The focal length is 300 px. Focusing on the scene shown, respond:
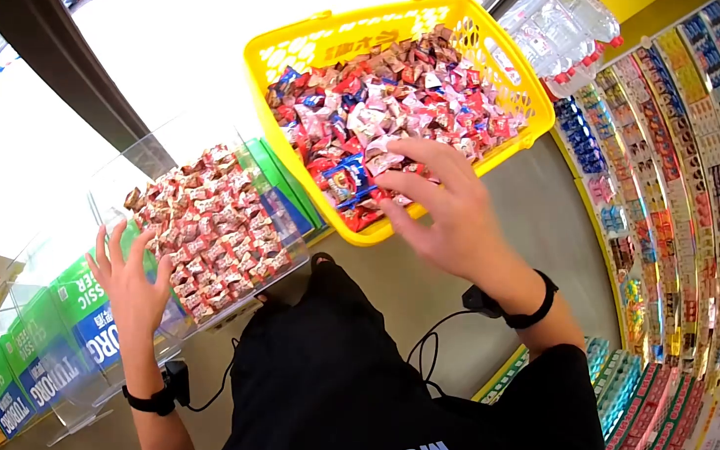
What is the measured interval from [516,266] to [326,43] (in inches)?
15.85

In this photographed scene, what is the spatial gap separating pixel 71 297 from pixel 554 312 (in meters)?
0.820

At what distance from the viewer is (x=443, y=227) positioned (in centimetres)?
24.3

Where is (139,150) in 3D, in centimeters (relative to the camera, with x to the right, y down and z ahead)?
(-42.0, -14.6, 45.6)

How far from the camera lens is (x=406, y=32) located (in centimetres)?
48.4

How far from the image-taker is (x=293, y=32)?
33.9cm

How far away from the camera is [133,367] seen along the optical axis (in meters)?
0.264

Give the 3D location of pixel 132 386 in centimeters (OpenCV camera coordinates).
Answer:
(-28.7, 20.9, 26.3)

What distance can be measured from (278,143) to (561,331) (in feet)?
1.349

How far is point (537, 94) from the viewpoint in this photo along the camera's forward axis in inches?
17.78

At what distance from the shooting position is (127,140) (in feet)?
1.243

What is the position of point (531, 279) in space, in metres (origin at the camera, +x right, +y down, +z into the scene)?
(0.184, 0.057, 0.282)

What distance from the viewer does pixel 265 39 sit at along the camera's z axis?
320 millimetres

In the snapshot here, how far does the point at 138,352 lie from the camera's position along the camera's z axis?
26.9 cm

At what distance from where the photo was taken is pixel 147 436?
25.4cm
